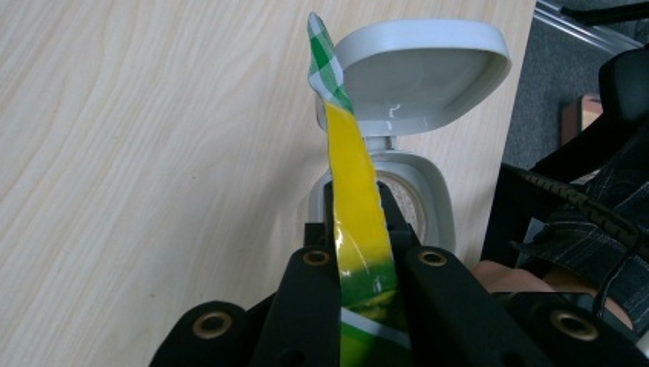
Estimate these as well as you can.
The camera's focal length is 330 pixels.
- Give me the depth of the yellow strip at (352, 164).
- 8.4 cm
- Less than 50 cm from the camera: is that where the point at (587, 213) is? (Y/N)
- Y
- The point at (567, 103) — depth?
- 114.7 cm
